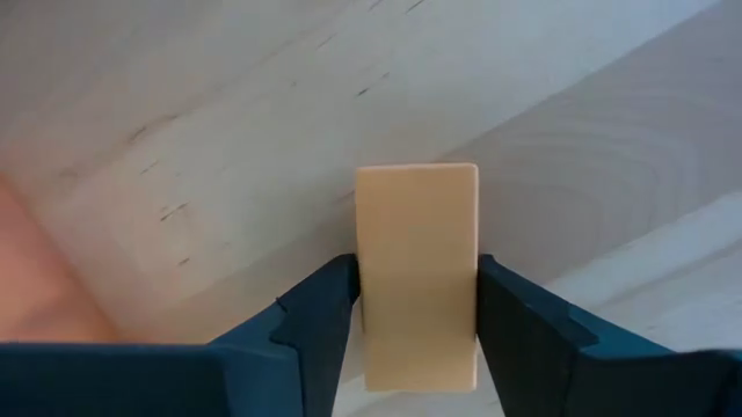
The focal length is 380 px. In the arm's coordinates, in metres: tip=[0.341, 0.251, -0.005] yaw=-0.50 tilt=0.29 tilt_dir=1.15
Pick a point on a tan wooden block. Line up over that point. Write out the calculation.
Tan wooden block: pixel (414, 232)
Going straight down, the gripper lands at: (408, 277)
Gap right in the picture ≈ 0.000 m
Gap up in the picture ≈ 0.015 m
Picture right, in the arm's axes = (cos(yaw), sin(yaw)) = (cos(-0.50), sin(-0.50)) = (0.878, -0.479)
Picture up, in the arm's axes = (-sin(yaw), cos(yaw)) = (0.479, 0.878)
Move = gap right × picture right + gap up × picture up = 0.000 × (0.878, -0.479) + 0.015 × (0.479, 0.878) = (0.007, 0.013) m
Goal = tip + move = (0.341, 0.251) + (0.007, 0.013) = (0.348, 0.264) m
Length of the move = √(0.007² + 0.013²) = 0.015 m
Lined up to begin with (within 0.02 m)? 0.015 < 0.02, so yes
